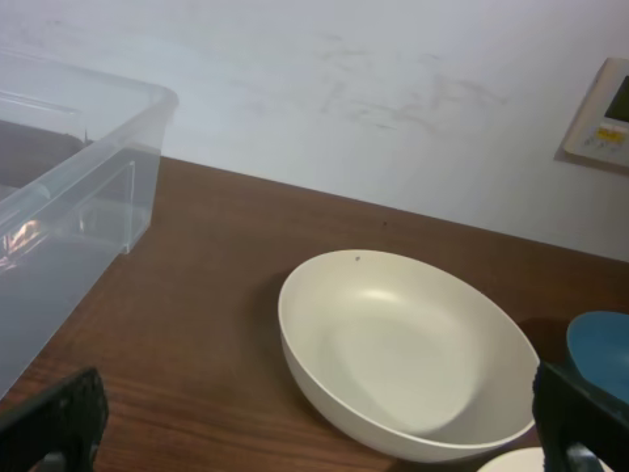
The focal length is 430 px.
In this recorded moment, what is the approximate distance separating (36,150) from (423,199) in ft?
1.62

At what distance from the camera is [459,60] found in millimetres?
543

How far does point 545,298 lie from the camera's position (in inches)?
19.88

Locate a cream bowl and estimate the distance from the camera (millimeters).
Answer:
[404, 354], 365 millimeters

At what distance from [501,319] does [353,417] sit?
0.17m

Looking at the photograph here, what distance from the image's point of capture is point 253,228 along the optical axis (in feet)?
1.61

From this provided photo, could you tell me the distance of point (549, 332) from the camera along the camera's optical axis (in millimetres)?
446

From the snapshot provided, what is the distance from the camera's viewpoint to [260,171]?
0.62 m

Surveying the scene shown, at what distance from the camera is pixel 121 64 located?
55.4cm

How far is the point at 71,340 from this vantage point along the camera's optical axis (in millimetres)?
300

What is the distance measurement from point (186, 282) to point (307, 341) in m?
0.12

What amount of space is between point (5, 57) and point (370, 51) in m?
0.40

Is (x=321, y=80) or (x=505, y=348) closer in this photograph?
(x=505, y=348)

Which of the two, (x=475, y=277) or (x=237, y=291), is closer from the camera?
(x=237, y=291)

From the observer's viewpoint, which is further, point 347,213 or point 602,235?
point 602,235

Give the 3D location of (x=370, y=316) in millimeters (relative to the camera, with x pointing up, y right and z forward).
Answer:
(-75, 52, 399)

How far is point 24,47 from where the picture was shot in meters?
0.55

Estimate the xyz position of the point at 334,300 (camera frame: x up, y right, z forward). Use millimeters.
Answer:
(-58, 18, 385)
